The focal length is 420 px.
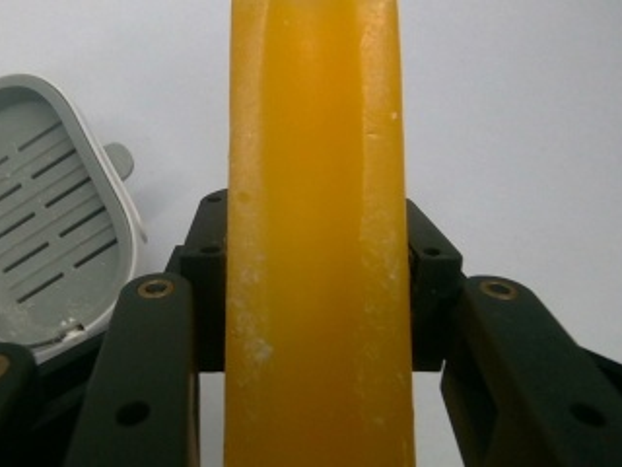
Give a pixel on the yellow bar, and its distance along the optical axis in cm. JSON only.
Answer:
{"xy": [315, 234], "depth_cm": 7.3}

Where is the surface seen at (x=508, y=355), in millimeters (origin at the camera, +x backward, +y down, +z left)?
(-63, 17, -28)

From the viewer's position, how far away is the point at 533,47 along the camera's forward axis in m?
0.310

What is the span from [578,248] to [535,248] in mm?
29

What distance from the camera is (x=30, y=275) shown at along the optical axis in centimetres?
18.2

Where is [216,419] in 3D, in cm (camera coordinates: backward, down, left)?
(-20.9, 9.3, 4.8)

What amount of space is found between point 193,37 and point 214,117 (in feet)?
0.192

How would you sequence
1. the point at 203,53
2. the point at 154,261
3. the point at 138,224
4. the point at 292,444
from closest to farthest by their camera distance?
the point at 292,444 → the point at 138,224 → the point at 154,261 → the point at 203,53

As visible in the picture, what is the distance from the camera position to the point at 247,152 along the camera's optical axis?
7.5 cm

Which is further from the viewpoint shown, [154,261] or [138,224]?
[154,261]

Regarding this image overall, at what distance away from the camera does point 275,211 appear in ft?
0.241

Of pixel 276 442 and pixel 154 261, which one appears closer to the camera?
pixel 276 442

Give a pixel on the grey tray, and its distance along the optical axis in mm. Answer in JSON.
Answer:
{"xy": [10, 209], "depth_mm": 186}

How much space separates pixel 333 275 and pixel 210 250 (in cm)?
2.7

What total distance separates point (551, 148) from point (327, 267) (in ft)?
0.904

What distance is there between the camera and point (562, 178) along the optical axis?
0.288m

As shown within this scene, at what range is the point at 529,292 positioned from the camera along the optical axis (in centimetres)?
7.8

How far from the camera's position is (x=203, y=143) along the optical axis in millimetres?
246

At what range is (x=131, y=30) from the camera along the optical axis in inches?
10.10
